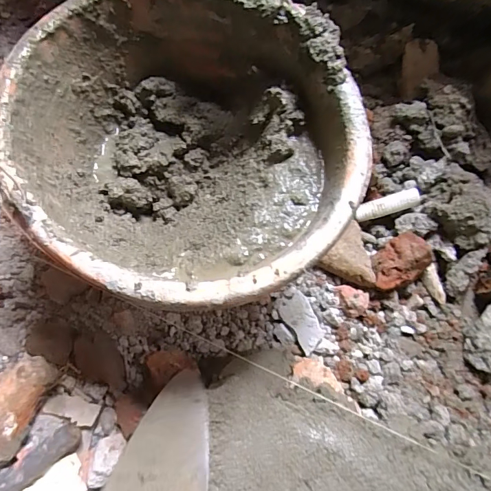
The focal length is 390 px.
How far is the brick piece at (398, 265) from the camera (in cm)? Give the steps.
Edge pixels: (375, 288), (427, 242)
Real size ≈ 7.3 cm
Apparent size = sqrt((427 - 375)^2 + (288 - 242)^2) = 69 px
Distance = focal length * real size / apparent size = 390 * 7.3 / 69 = 41.3 cm
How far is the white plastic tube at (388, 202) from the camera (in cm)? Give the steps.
Edge pixels: (355, 216), (420, 194)
Real size ≈ 7.6 cm
Apparent size = sqrt((420 - 355)^2 + (216 - 194)^2) = 69 px
Distance = focal length * real size / apparent size = 390 * 7.6 / 69 = 43.0 cm
